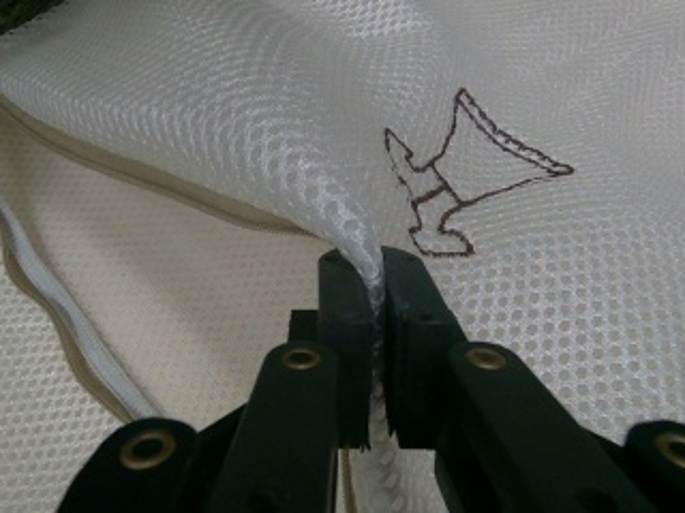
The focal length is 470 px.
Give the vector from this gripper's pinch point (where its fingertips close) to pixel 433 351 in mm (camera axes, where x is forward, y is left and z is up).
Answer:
(-34, -11, -10)

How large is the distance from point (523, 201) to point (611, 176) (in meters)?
0.044

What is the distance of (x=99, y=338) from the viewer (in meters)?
0.170

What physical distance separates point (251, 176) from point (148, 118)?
5.0cm

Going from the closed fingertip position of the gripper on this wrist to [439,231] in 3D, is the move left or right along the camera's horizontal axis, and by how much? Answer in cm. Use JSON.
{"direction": "right", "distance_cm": 3.3}

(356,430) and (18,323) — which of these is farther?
(18,323)

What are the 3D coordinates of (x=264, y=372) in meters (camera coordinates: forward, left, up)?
(0.069, 0.012, -0.017)

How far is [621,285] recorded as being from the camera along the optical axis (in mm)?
163

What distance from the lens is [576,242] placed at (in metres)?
0.173

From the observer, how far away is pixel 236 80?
138mm

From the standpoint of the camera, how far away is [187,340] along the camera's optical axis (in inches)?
6.71

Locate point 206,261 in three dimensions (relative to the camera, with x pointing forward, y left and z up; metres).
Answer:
(0.180, 0.053, -0.002)

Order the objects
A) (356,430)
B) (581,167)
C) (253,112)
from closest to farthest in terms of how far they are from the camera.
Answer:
(356,430) → (253,112) → (581,167)

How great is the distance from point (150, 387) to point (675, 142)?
248 mm

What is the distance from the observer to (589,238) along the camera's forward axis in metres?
0.174

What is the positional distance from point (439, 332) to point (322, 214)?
0.038 m

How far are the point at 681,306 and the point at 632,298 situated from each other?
1.6 cm

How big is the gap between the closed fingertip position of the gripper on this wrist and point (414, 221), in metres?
0.077

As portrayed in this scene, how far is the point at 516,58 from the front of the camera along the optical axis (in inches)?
9.30

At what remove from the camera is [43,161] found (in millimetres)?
194

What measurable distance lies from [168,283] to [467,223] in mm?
119

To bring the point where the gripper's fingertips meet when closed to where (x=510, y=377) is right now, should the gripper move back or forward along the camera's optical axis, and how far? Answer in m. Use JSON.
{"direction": "back", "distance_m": 0.044}

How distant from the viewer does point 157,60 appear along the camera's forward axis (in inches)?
6.31

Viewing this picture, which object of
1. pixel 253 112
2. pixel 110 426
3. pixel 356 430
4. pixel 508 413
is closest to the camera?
pixel 508 413

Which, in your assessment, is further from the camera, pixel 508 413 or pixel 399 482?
pixel 399 482

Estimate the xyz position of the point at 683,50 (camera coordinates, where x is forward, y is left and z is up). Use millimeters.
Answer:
(237, -170, 103)

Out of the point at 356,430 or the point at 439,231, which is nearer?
the point at 356,430
